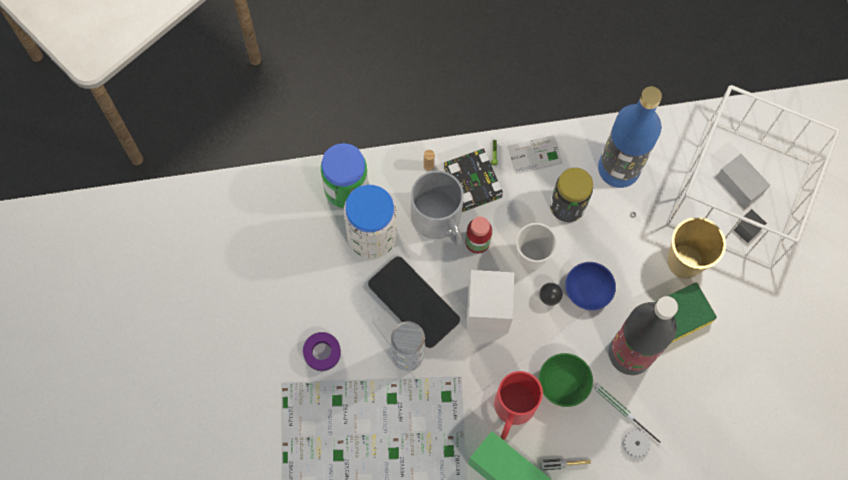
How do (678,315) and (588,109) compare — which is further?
(588,109)

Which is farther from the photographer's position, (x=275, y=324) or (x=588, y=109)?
(x=588, y=109)

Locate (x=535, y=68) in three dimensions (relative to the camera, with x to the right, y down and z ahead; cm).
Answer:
(27.5, -42.3, 304.3)

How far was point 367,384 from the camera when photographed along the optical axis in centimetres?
203.9

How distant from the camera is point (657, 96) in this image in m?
1.88

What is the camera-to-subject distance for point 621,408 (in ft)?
6.63

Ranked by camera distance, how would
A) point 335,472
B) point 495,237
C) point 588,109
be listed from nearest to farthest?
point 335,472 → point 495,237 → point 588,109

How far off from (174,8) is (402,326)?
39.74 inches

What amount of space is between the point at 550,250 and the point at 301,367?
0.46 meters

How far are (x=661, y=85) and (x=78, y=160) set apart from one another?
4.678ft

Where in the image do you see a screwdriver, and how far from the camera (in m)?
[560,463], 1.988 m

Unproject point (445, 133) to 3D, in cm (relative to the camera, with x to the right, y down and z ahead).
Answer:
(5.2, -25.8, 298.6)

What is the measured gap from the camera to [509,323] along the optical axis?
79.03 inches

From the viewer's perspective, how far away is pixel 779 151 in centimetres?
217.5

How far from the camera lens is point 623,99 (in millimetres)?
3020

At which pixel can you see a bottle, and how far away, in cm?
[631, 141], 197.1 cm

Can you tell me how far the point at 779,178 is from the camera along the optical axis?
2.16m

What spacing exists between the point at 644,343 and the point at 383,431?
1.490 feet

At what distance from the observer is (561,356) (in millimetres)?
2032
